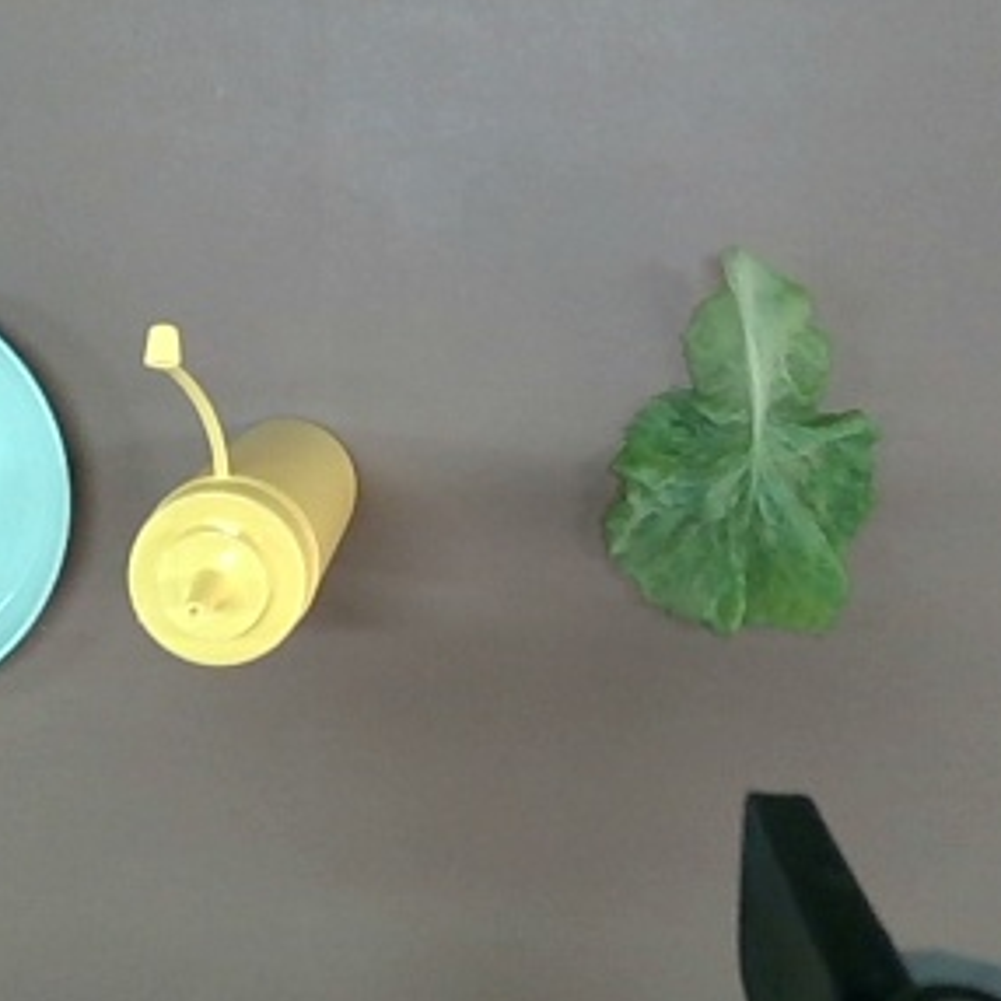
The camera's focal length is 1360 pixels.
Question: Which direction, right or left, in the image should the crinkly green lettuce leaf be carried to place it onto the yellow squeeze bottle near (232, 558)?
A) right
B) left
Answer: B) left

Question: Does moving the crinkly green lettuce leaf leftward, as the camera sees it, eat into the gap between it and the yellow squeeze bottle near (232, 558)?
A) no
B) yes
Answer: B) yes

